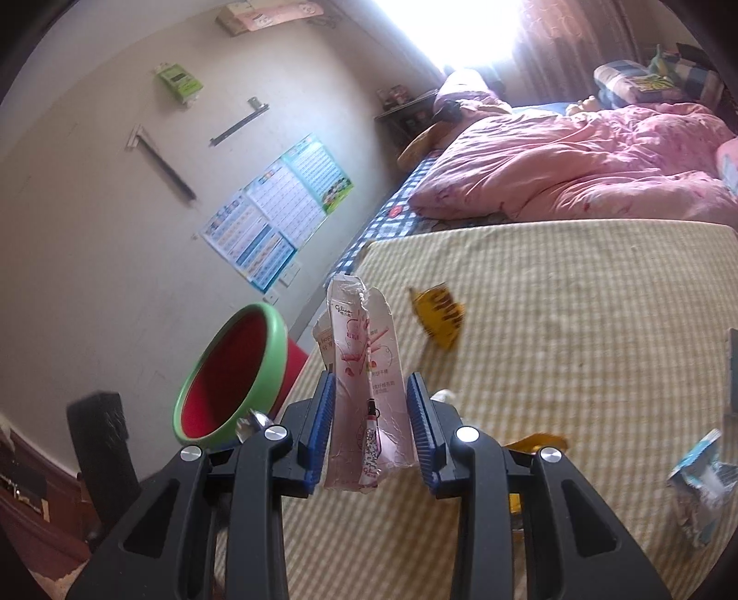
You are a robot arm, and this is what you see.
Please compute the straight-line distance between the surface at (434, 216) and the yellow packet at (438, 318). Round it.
around 34 inches
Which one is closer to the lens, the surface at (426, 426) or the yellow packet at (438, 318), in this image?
the surface at (426, 426)
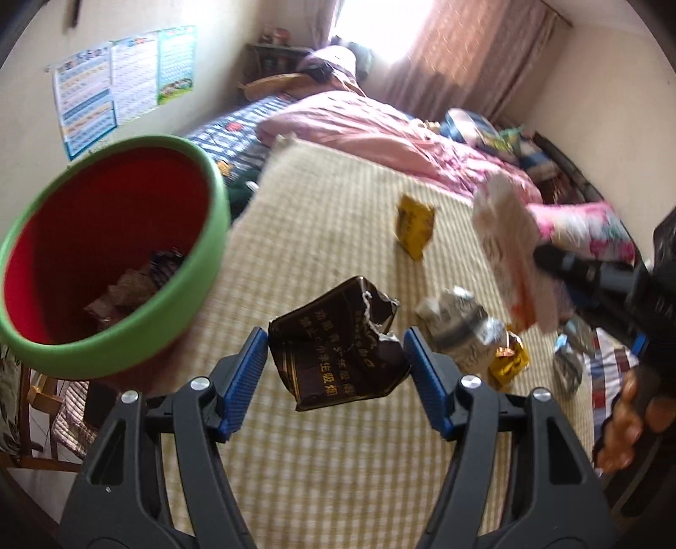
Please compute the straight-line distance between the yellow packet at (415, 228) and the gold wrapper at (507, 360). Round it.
around 6 inches
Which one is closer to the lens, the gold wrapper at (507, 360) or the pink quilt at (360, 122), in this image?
the gold wrapper
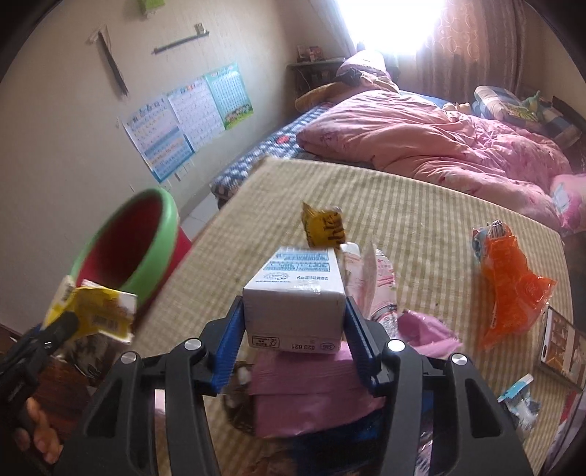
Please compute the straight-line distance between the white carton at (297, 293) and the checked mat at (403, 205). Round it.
around 9 inches
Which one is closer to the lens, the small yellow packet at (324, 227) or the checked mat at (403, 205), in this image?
the small yellow packet
